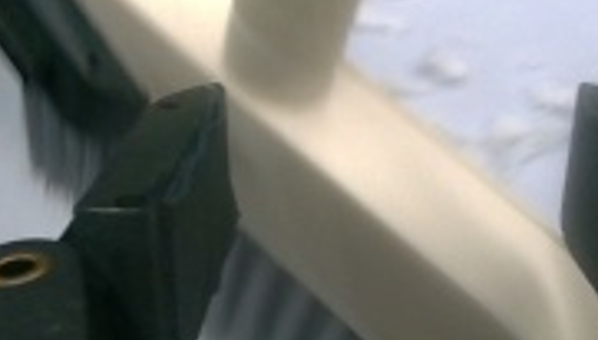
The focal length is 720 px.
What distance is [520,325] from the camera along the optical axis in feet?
0.326

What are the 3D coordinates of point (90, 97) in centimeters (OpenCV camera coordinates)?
(-3.9, -1.4, 13.6)

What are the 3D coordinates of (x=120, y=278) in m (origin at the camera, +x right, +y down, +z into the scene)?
(-0.018, 0.011, 0.074)

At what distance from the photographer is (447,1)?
38.9 cm

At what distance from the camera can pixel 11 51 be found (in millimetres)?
149

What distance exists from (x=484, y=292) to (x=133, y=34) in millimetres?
76

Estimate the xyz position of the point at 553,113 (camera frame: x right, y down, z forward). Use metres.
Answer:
(0.123, -0.027, 0.339)

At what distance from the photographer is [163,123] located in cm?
8.9

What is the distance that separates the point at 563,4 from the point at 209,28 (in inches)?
12.86

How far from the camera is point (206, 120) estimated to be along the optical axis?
91 millimetres

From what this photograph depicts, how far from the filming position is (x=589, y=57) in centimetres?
37.1

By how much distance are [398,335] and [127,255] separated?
0.057m

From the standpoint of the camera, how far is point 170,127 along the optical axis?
8.8 centimetres

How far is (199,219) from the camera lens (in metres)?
0.084

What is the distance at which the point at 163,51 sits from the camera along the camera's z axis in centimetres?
12.7

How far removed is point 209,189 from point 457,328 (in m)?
0.043
